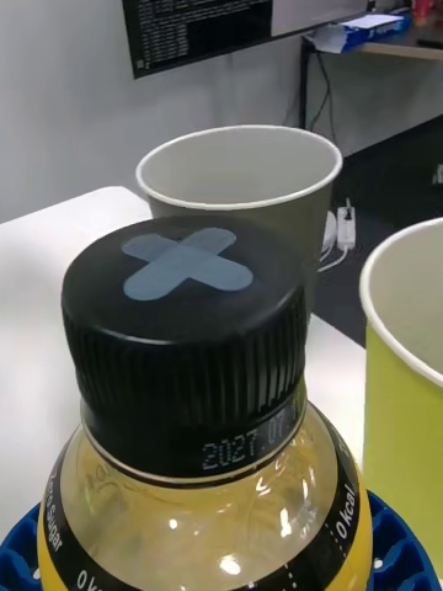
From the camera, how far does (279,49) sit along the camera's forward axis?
7.119 feet

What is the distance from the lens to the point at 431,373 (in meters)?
0.251

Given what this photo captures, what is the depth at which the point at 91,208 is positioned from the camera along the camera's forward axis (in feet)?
3.199

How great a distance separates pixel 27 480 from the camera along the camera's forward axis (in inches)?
18.79

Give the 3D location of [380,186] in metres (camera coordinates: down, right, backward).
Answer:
(-0.564, 0.829, -2.578)

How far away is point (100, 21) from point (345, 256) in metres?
1.289

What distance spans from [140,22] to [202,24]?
230mm

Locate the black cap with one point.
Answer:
(186,339)

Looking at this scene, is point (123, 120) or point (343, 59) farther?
point (343, 59)

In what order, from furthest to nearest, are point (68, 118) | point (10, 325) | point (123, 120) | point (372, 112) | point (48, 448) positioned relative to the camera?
point (372, 112) > point (123, 120) > point (68, 118) > point (10, 325) > point (48, 448)

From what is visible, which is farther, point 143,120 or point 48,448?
point 143,120

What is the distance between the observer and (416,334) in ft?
1.362

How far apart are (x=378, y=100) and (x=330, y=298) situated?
1.415 metres

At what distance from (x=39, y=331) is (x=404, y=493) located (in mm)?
519

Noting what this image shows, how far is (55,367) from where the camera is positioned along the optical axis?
2.009 ft

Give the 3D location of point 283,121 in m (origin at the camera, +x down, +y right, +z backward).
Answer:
(-0.834, 0.298, -2.394)

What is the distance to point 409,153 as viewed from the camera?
286.2 centimetres

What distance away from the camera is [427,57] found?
1.782 m
